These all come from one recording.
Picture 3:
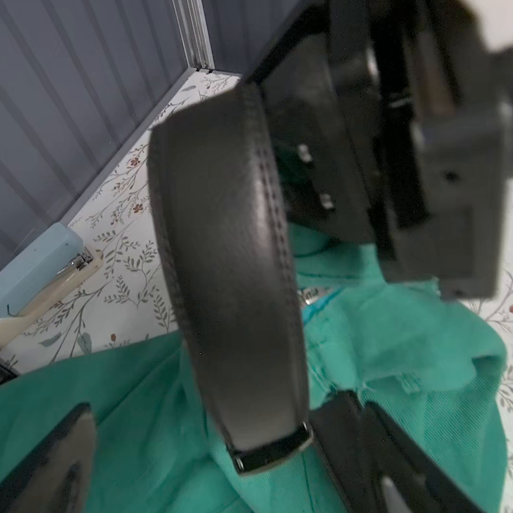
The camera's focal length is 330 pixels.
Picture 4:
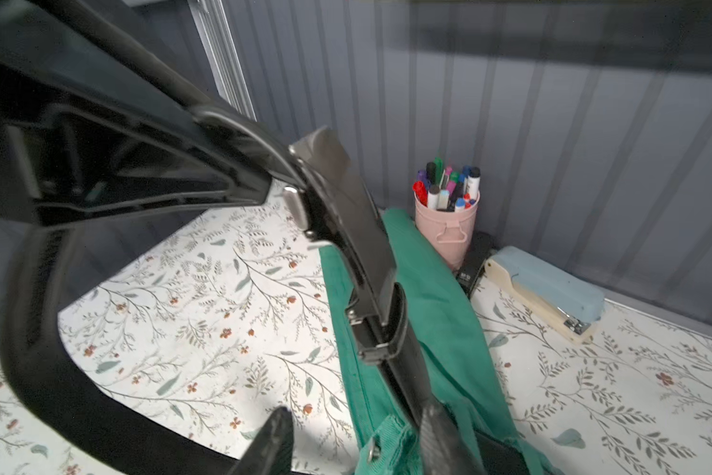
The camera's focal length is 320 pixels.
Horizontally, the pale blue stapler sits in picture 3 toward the left.
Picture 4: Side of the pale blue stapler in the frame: right.
